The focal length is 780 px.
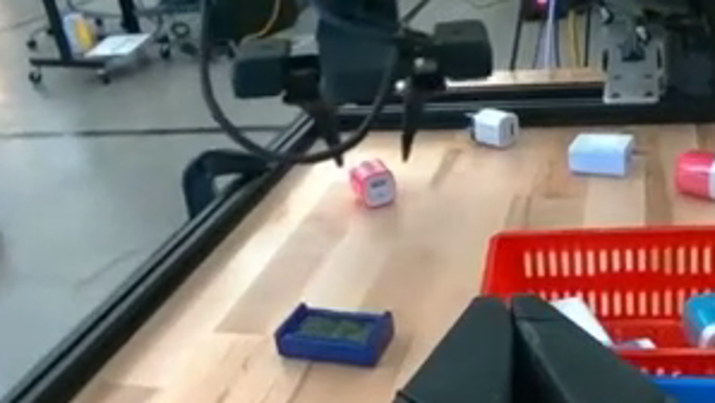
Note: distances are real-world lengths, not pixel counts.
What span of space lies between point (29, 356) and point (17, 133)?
1896mm

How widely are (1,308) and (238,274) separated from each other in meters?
2.00

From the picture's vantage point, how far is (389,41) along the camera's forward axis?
51.6 cm

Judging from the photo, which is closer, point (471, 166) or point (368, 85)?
point (368, 85)

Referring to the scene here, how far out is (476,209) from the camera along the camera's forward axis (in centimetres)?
59.6

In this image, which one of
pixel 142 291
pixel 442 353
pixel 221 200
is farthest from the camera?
pixel 221 200

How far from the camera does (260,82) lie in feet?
1.82

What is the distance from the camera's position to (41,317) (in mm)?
2224

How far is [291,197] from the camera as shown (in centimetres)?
67.2

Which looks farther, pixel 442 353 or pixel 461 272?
pixel 461 272

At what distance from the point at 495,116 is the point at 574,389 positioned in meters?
0.64

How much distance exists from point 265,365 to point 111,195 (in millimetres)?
2557

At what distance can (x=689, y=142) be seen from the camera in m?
0.64

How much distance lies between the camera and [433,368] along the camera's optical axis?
80 mm

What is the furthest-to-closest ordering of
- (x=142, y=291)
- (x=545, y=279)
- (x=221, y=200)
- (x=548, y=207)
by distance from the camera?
(x=221, y=200) > (x=548, y=207) > (x=142, y=291) > (x=545, y=279)

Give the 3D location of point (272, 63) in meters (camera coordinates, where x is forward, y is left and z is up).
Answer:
(0.549, 0.058, 0.096)

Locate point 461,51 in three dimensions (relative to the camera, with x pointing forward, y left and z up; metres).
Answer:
(0.541, -0.074, 0.106)

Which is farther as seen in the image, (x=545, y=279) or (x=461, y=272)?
(x=461, y=272)

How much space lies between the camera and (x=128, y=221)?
2.68 meters

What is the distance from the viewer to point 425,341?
1.501ft

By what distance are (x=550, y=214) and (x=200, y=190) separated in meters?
0.30

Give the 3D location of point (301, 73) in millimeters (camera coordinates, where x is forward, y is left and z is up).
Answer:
(559, 38, 92)

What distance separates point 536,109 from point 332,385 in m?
0.39
